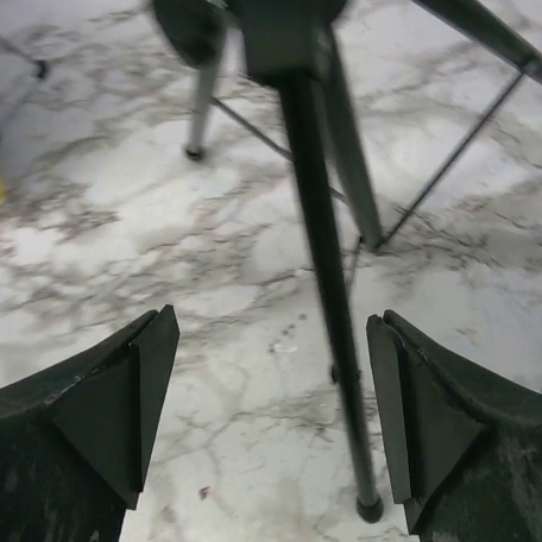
The tripod music stand at pixel (x=284, y=12) is at a depth of 11.9 cm.
For the fingers to line up with the tripod music stand at pixel (x=284, y=12), the hand should shift 0.4 cm to the right.
